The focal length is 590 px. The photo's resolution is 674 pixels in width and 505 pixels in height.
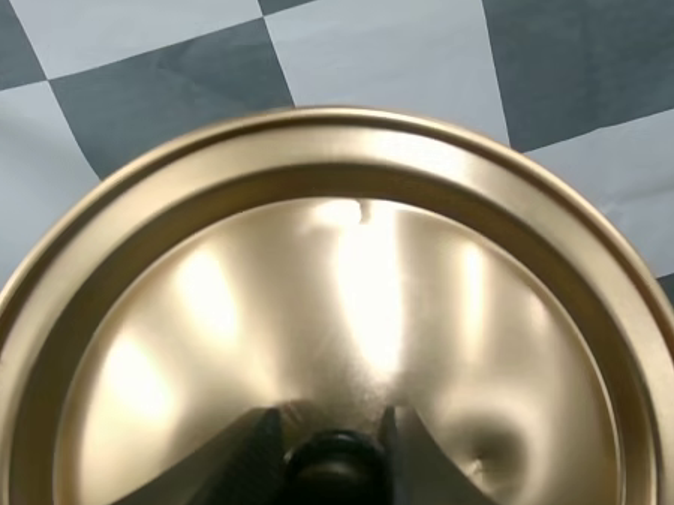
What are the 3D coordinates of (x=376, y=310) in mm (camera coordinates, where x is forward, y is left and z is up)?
(145, -10, -15)

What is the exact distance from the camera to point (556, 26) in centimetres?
44.2

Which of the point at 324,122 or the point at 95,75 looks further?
the point at 95,75

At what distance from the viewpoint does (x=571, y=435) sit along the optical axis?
137 millimetres

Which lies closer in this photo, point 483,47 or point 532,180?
point 532,180

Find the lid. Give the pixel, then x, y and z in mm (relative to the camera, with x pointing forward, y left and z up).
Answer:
(327, 331), at (146, 2, -20)

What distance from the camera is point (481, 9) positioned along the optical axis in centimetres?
44.0

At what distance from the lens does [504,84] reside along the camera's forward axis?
1.507ft

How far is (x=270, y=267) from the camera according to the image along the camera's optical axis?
151 mm

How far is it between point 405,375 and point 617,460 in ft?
0.187

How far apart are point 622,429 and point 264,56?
392mm

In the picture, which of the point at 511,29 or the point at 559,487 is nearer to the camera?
the point at 559,487

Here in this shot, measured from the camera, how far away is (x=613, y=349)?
13.4 centimetres

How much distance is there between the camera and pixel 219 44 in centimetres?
45.0

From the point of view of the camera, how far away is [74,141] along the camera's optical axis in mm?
464

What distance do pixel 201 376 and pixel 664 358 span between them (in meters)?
0.113

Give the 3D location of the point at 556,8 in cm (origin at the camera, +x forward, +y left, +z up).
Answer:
(43.7, -16.7, 18.7)

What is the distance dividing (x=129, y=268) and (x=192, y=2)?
34.6cm
